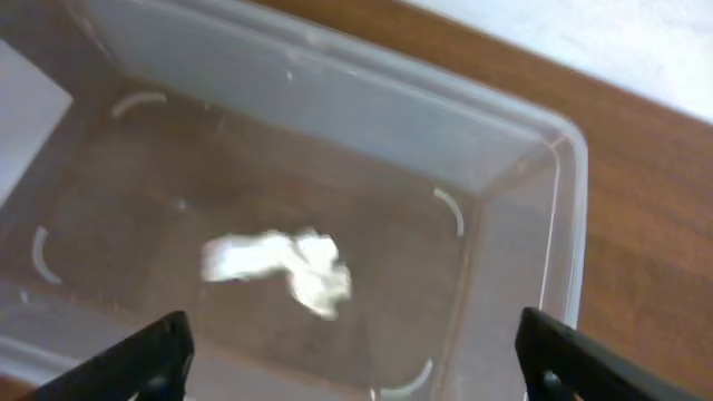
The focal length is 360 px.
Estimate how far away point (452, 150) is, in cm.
23.7
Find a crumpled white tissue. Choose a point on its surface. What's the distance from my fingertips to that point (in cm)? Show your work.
Where the fingertips would meet: at (353, 329), depth ~ 9.5 cm
Crumpled white tissue: at (279, 267), depth ~ 24.6 cm
Ahead = object depth - fingertip depth = 24.6 - 9.5 = 15.1 cm
Right of the fingertips ~ -5.2 cm
Down from the fingertips ~ 1.2 cm
Straight-line distance = sqrt(ahead**2 + right**2 + down**2) = sqrt(15.1**2 + (-5.2)**2 + 1.2**2) = 16.0 cm
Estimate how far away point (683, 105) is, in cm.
31.9
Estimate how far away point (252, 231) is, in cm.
25.1
